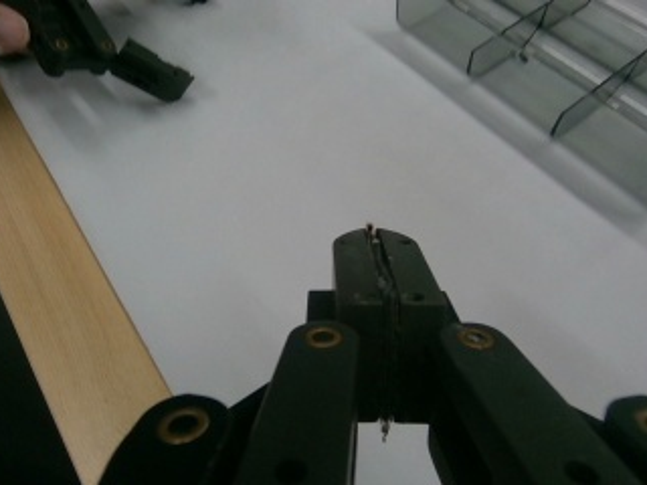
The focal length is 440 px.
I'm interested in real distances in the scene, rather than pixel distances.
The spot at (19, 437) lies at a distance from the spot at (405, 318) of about 12.0 in.
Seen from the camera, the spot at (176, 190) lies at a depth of 9.4 in.
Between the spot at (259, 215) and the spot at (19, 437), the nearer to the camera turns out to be the spot at (259, 215).
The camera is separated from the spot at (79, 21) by 8.9 in.
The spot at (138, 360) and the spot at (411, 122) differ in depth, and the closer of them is the spot at (138, 360).
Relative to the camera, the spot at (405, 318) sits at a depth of 3.1 in.
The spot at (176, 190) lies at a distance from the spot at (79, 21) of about 3.9 in.
